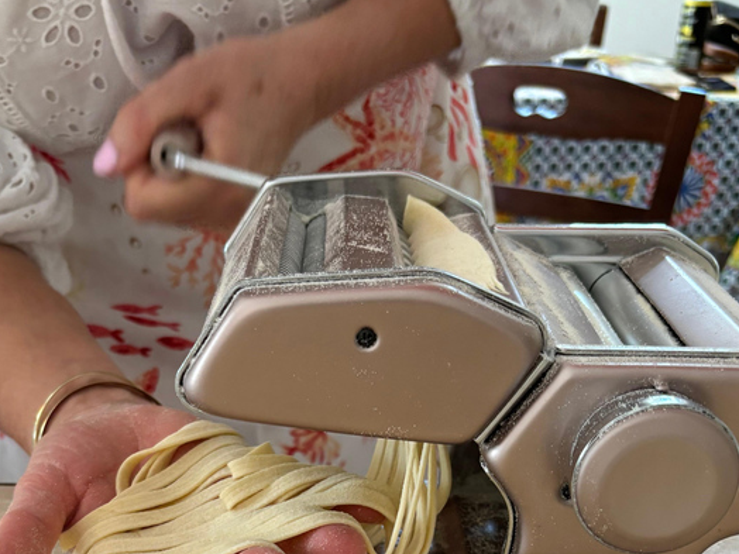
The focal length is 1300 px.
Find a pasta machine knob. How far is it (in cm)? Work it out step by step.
Pixel: (653, 472)
Edge pixels: (571, 498), (736, 444)
Size in the image = √((736 − 571)² + (498 − 444)²) = 174 px
Physical size ≈ 6.8 cm
Distance = focal length × physical size ÷ size in the image = 1300 × 6.8 ÷ 174 = 50.8 cm
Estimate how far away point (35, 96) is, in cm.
73.5
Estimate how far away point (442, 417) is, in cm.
52.6
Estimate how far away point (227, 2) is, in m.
0.707
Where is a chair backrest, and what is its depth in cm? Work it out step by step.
Pixel: (591, 123)
Edge pixels: (478, 106), (687, 157)
Size in the image = √((687 − 478)² + (157 − 106)²) = 215 px
Physical size ≈ 24.2 cm
Distance = focal length × physical size ÷ size in the image = 1300 × 24.2 ÷ 215 = 146.3 cm
